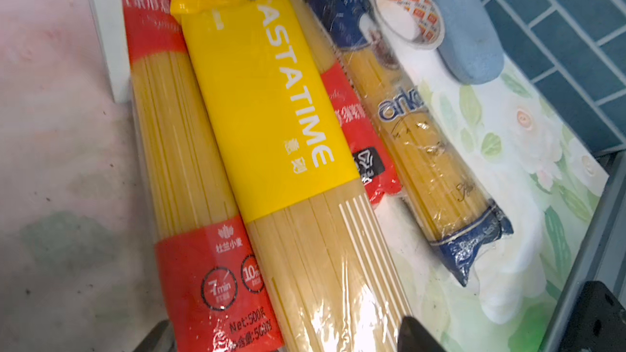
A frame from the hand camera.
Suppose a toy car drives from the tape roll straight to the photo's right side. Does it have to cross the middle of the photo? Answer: No
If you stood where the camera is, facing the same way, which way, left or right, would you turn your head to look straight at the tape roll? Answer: Right
